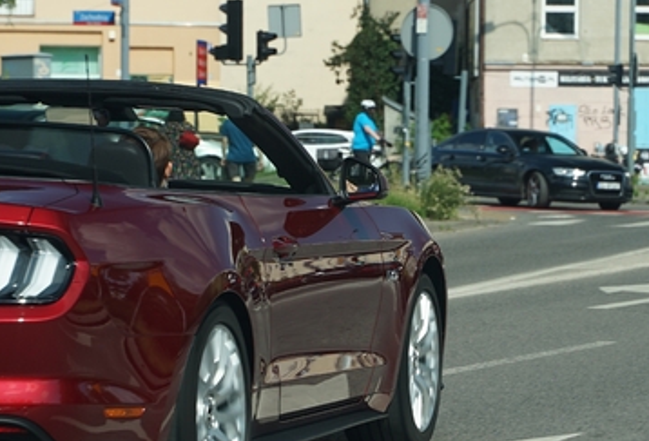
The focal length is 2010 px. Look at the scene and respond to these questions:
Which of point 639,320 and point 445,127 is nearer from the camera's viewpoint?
point 639,320

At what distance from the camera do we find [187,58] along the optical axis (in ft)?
227

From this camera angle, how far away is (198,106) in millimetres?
7137

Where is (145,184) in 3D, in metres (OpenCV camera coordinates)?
(-0.57, -0.12, 6.40)

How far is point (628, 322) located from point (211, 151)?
306 inches

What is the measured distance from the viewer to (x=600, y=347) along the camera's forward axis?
12662 millimetres

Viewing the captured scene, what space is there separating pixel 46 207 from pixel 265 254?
116 cm

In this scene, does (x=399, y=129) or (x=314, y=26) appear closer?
(x=399, y=129)

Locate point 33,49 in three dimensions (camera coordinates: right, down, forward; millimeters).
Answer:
(-9762, -5717, 67323)

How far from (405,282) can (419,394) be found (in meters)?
0.54

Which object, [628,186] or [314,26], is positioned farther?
[314,26]

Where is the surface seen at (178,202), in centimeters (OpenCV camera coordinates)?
(-44, -5, 605)

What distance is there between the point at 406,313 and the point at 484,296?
30.1ft

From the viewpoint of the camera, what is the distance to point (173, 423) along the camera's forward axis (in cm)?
584

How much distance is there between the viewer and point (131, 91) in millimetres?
7173

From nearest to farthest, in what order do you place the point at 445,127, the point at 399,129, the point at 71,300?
1. the point at 71,300
2. the point at 399,129
3. the point at 445,127

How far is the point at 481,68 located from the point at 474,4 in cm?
417

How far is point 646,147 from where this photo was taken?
64416mm

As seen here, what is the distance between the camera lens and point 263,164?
747cm

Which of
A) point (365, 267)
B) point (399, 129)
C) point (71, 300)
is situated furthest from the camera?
point (399, 129)

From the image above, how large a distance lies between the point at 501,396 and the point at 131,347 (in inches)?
182

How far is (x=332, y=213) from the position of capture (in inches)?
290

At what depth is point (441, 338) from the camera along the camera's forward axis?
851cm
